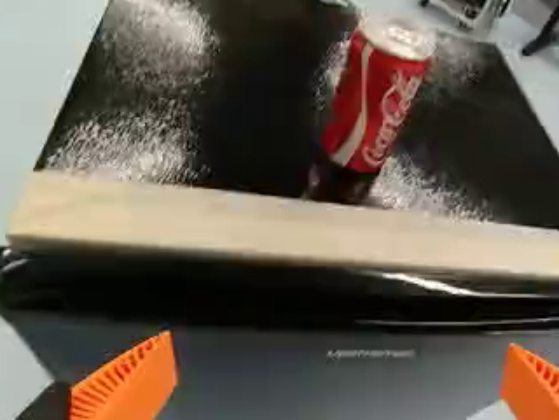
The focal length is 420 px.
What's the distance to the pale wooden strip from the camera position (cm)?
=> 30.8 centimeters.
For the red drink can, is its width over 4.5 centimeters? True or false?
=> True.
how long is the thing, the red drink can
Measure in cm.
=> 13.4 centimeters.
